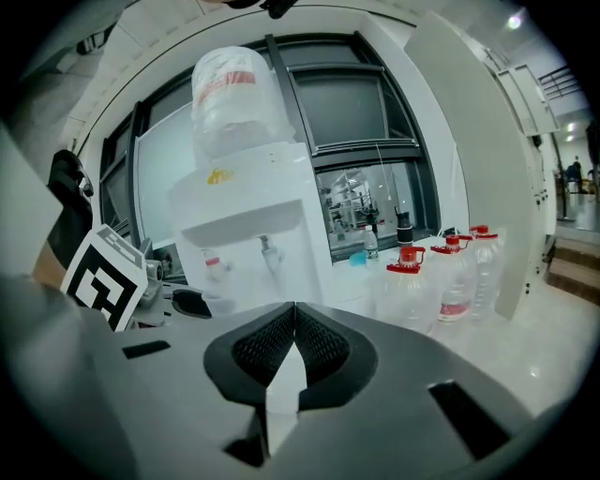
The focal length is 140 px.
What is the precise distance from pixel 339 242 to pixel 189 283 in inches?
42.39

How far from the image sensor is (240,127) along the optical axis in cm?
26.6

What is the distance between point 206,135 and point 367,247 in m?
0.738

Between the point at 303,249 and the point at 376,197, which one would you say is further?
the point at 376,197

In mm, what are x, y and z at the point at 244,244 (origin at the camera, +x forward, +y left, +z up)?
(259, 104, -17)

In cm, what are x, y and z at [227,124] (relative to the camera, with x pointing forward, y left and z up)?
(25.4, 16.3, 25.4)

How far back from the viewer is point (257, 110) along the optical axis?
0.269 m

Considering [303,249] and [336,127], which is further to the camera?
[336,127]

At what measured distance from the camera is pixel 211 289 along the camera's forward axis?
0.887 ft

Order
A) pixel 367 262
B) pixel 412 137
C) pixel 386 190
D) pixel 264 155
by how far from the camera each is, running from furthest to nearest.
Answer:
pixel 386 190 → pixel 412 137 → pixel 367 262 → pixel 264 155

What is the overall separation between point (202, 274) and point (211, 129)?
1.072 ft

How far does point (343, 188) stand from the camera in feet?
3.651

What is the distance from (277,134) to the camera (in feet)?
1.025

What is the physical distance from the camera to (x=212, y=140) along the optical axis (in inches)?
10.31

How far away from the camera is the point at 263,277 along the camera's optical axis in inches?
10.56

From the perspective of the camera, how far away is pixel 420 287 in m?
0.374

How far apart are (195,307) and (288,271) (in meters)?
0.165

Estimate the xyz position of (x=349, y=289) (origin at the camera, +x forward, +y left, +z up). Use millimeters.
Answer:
(634, -240, -258)

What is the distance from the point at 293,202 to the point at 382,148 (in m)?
0.955

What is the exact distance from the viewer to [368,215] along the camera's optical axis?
46.08 inches

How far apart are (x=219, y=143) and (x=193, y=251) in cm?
24.7

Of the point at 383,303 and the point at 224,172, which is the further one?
the point at 383,303

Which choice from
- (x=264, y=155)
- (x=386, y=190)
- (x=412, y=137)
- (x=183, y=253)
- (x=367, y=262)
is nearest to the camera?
(x=264, y=155)
